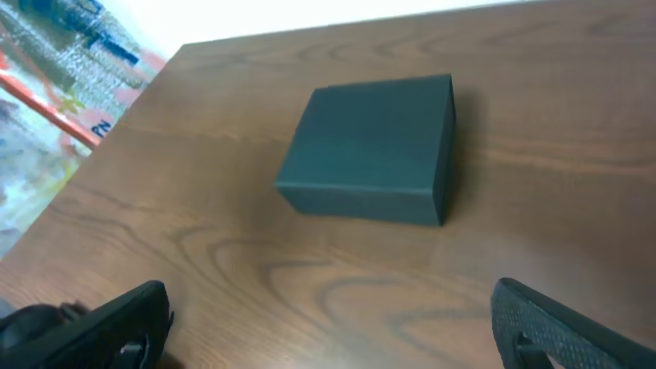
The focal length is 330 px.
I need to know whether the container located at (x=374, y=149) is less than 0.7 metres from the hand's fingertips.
yep

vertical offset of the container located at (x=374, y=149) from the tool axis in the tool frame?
0.057 metres down

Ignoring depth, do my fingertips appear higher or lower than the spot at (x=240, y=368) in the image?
higher

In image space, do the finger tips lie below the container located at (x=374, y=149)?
yep

